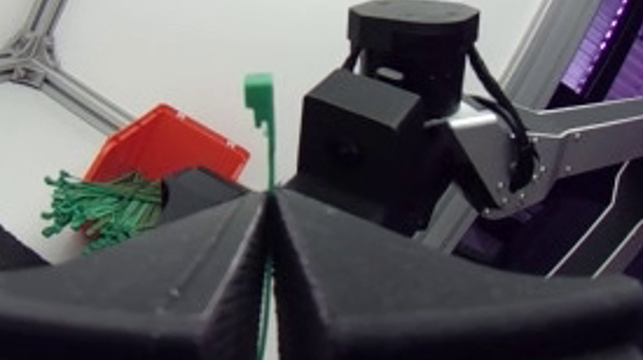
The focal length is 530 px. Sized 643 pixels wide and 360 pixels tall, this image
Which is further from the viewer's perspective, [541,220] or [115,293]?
[541,220]

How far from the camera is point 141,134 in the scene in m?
0.640

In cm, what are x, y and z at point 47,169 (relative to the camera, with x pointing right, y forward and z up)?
(-35.3, 62.7, 0.1)

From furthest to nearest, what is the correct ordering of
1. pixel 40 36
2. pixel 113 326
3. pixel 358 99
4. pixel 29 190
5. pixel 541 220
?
pixel 541 220 > pixel 40 36 > pixel 29 190 > pixel 358 99 > pixel 113 326

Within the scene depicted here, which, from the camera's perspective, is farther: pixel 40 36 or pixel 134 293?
pixel 40 36

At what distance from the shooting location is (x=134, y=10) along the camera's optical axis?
0.780 meters

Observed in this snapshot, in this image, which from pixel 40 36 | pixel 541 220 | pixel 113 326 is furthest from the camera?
pixel 541 220

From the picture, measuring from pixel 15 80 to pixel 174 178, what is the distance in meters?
0.678

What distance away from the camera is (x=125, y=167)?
65.7 cm

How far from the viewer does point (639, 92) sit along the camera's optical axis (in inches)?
93.84

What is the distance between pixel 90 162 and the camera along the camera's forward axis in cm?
70.8

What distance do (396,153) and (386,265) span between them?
5.67 inches

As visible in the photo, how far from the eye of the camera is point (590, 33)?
2.421 metres

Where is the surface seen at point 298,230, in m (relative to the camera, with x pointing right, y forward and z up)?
(-0.003, 0.082, -0.008)

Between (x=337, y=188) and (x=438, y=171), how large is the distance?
3.33 inches

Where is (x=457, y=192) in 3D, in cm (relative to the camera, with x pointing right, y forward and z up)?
(20.7, 80.0, -2.5)

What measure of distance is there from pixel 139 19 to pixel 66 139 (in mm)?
227

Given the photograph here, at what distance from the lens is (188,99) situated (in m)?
0.820

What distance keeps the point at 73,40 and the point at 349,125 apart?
765mm

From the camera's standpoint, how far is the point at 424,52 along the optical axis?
0.250 metres

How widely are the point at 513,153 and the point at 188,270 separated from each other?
266 millimetres

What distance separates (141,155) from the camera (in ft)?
2.326

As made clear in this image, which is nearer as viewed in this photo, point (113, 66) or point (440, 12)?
point (440, 12)
